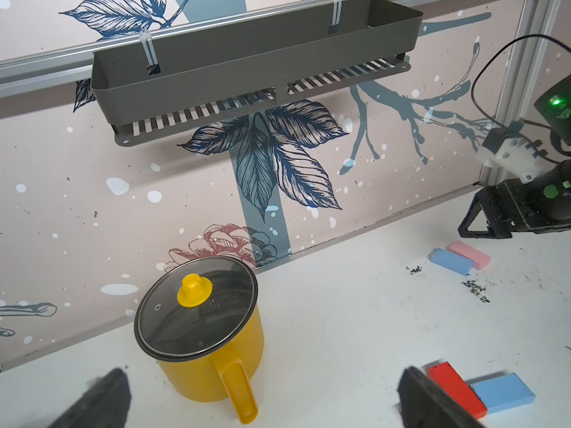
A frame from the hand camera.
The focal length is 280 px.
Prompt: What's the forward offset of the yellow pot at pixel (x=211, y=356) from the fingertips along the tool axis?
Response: I'd say 0.158 m.

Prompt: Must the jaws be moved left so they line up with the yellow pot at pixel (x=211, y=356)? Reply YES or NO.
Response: YES.

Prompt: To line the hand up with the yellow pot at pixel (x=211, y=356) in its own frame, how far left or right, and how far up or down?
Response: Move the gripper 0.059 m to the left and 0.186 m down.

